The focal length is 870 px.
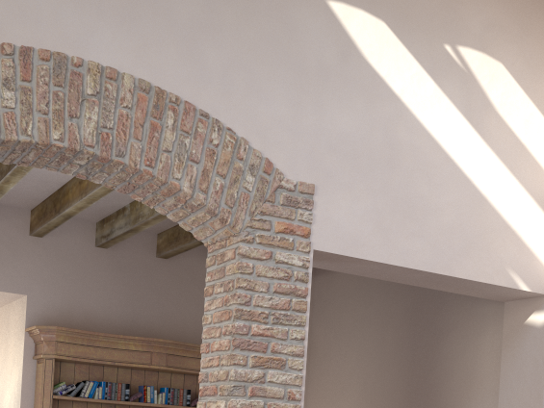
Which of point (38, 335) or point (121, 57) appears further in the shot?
point (38, 335)

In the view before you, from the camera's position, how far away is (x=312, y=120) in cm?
495

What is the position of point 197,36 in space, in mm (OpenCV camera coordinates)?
(-369, -792, 4685)

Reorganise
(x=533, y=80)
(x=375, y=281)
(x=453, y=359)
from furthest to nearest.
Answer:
(x=375, y=281)
(x=453, y=359)
(x=533, y=80)

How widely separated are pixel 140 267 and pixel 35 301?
95 cm

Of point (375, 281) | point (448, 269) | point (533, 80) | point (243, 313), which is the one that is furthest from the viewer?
point (375, 281)

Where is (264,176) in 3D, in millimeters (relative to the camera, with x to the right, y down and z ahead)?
(-40, -130, 4709)

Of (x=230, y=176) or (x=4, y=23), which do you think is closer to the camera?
(x=4, y=23)

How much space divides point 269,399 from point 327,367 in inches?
133

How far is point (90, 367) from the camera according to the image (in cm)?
693

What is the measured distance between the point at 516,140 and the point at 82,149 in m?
2.80

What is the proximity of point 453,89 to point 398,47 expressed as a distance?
44cm

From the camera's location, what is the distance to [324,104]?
5.01 m

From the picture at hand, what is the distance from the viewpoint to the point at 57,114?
420 centimetres

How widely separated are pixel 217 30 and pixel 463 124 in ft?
5.38

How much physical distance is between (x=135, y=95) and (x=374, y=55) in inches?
58.5

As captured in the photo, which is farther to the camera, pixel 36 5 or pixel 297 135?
pixel 297 135

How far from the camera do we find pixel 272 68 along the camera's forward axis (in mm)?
4881

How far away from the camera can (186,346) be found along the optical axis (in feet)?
23.2

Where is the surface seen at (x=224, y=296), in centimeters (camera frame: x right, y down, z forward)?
(-25, 47, 460)

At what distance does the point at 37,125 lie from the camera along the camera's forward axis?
4.15 metres

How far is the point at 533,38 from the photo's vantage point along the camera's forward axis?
5.93 metres

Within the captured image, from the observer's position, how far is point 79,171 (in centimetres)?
452
